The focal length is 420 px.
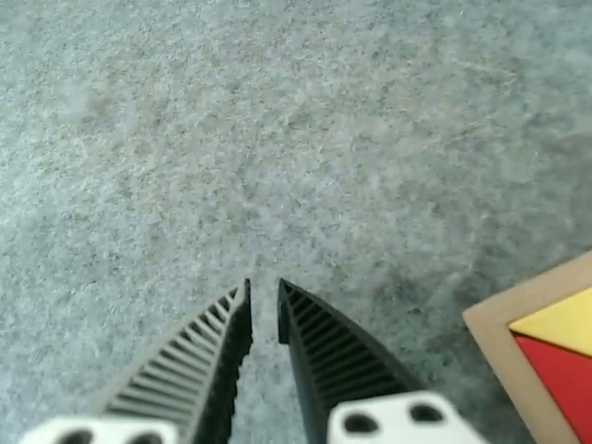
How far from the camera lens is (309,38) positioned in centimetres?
18.8

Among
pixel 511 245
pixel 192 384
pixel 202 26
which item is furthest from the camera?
pixel 202 26

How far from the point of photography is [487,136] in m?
0.158

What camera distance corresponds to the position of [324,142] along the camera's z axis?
0.174 metres

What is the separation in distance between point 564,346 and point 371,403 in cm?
7.8

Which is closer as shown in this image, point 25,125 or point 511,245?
point 511,245

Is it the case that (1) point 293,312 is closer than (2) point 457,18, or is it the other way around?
(1) point 293,312

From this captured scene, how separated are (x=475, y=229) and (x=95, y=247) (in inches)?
6.13

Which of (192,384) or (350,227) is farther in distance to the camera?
(350,227)

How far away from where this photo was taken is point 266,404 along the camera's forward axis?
15.4 cm

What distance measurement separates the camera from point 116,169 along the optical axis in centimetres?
19.3

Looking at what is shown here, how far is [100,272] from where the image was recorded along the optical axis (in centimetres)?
18.1

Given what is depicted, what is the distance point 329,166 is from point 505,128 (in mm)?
67

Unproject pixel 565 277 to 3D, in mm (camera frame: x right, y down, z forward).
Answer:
(81, 17, 123)

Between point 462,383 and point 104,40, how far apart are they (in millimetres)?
223

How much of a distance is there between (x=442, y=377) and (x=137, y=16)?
216 millimetres

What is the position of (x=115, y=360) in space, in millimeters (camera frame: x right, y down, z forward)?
(-70, 57, 170)

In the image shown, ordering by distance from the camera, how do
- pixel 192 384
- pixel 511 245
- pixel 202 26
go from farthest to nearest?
pixel 202 26, pixel 511 245, pixel 192 384

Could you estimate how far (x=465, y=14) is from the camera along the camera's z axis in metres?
0.172

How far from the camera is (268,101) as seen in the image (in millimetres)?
185

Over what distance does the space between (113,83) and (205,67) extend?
0.048 metres

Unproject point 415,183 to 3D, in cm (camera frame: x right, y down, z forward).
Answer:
(4.9, -1.4, 16.1)

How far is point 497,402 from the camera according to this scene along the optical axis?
136 mm
